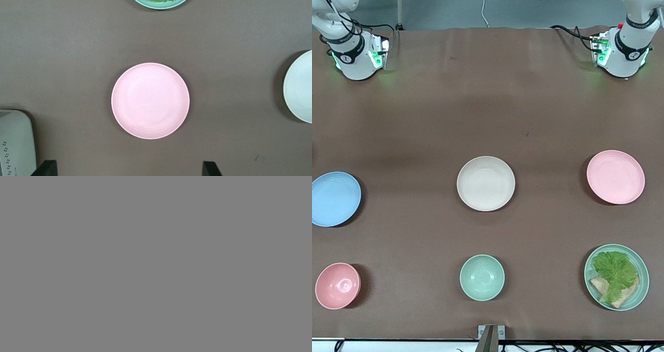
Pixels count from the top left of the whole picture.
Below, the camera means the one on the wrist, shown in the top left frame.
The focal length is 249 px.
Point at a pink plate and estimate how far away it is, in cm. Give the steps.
Pixel: (150, 100)
Endpoints: (111, 101), (189, 101)
Size in the image = 189 - 111 = 78 px
True size ~ 20.4 cm
Depth = focal length * true size / size in the image = 249 * 20.4 / 78 = 65.1 cm
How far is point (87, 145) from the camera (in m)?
0.680
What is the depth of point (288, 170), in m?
0.694
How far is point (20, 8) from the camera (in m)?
0.632
